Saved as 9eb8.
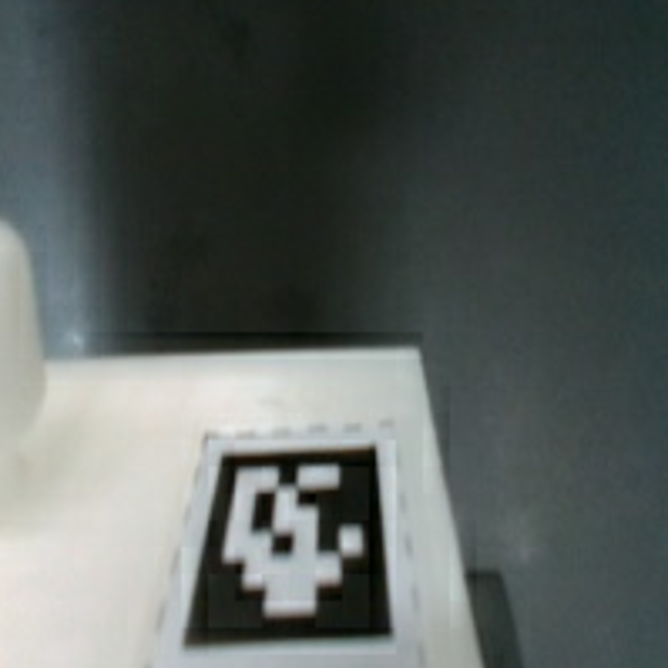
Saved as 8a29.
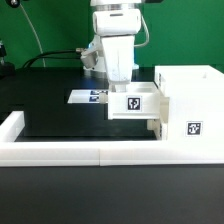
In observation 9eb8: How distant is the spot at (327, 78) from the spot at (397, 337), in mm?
40 millimetres.
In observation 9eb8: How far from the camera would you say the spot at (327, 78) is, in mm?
121 millimetres.
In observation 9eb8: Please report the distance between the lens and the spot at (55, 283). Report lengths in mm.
136 millimetres.
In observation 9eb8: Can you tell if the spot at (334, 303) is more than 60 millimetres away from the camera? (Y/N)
Y.
